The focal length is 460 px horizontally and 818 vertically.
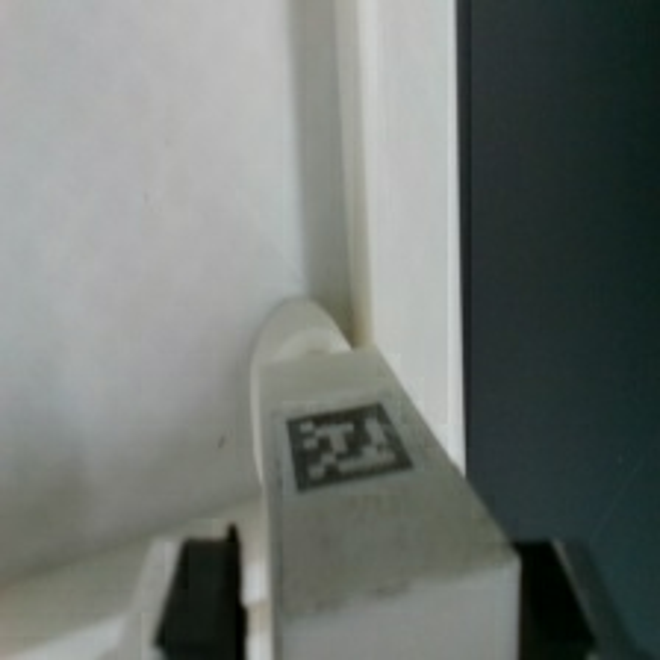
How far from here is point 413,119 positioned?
0.415 ft

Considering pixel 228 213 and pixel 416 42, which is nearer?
pixel 416 42

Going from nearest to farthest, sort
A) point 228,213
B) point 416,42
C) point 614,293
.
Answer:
point 416,42 < point 228,213 < point 614,293

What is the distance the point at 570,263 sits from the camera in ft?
0.58

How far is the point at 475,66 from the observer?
158 millimetres

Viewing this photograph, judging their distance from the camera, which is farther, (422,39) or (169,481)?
(169,481)

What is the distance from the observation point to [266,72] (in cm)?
14.2

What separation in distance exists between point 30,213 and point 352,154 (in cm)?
9.4

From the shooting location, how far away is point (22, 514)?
14.2 centimetres

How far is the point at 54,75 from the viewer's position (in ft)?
0.42

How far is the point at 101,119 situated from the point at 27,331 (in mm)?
41

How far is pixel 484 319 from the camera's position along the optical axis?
0.17 meters

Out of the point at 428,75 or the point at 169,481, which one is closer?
the point at 428,75

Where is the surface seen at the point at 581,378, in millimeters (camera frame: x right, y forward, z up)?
(97, 184, -12)

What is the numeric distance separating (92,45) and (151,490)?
3.04 inches

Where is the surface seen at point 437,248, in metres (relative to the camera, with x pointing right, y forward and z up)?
(0.029, 0.133, 0.012)

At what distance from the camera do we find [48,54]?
129 millimetres

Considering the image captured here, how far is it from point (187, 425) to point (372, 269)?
0.07 meters

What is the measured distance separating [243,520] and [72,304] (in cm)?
6.3

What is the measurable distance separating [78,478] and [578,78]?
185mm

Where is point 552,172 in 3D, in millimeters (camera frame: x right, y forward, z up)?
(79, 170, 31)

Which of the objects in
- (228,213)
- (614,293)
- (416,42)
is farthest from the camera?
(614,293)

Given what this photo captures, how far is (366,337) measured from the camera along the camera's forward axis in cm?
14.1
